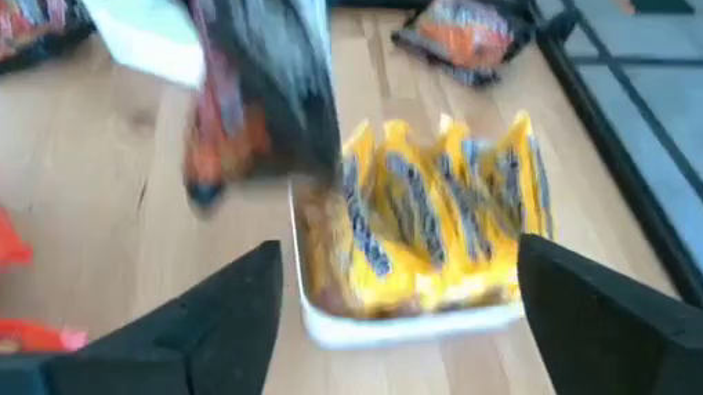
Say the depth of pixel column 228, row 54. That's 15.4 centimetres.
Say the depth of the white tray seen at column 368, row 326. That's 30.0 centimetres.
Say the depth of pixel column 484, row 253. That's 28.7 centimetres.
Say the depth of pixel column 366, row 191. That's 30.6 centimetres.
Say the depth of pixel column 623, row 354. That's 7.0 centimetres.
